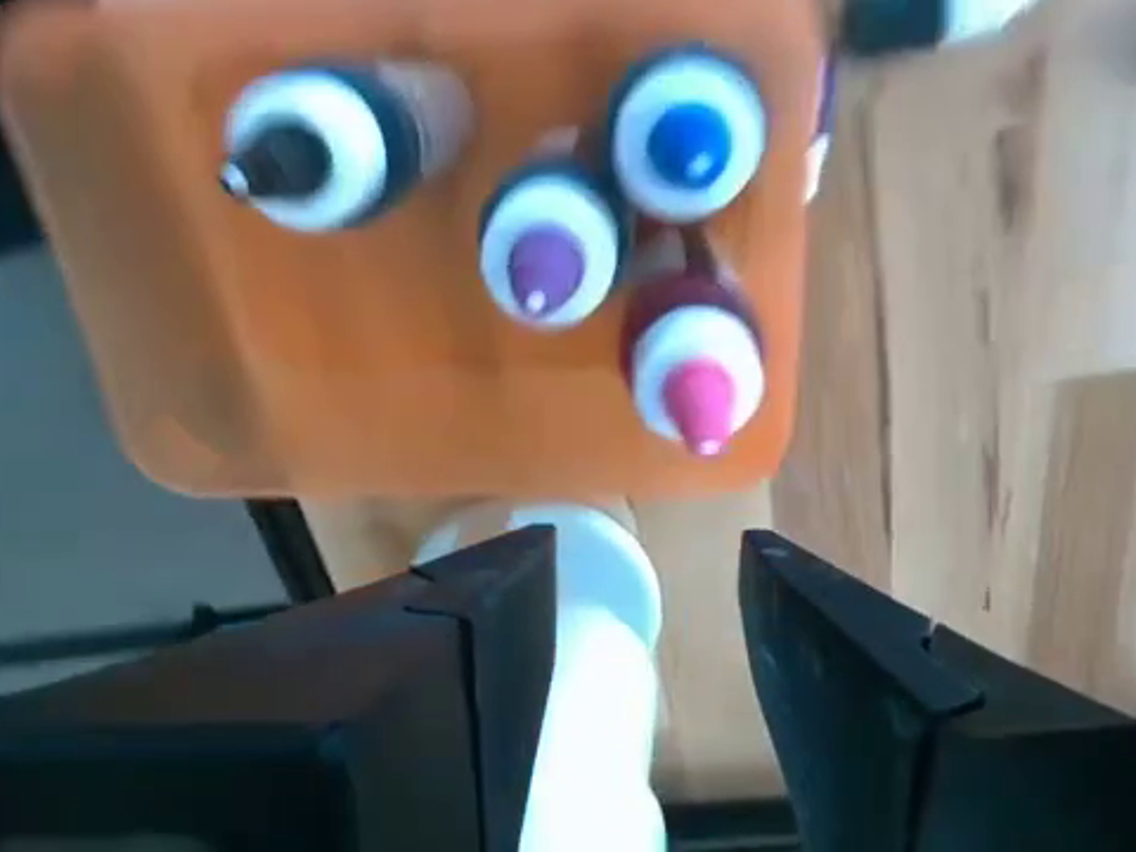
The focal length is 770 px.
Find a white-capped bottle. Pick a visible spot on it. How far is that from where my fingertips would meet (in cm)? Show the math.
Where the fingertips would meet: at (660, 556), depth ≈ 10.9 cm
White-capped bottle: at (341, 131), depth ≈ 15.2 cm
Forward = object depth - fingertip depth = 15.2 - 10.9 = 4.3 cm
Right of the fingertips ≈ -5.9 cm
Down from the fingertips ≈ -7.7 cm
Distance = √(forward² + right² + down²) = √(4.3² + (-5.9)² + (-7.7)²) = 10.6 cm
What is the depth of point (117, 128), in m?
0.206
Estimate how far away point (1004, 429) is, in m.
0.270
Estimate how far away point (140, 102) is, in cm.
20.7
